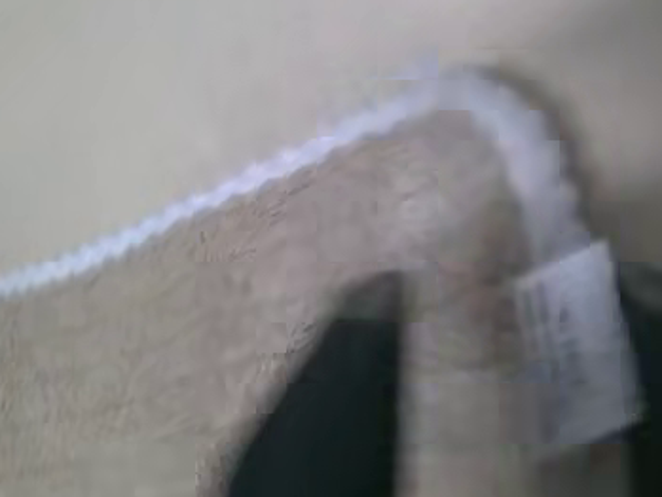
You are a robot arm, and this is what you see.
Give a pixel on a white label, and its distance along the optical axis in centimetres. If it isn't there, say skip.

(x=573, y=346), 10 cm

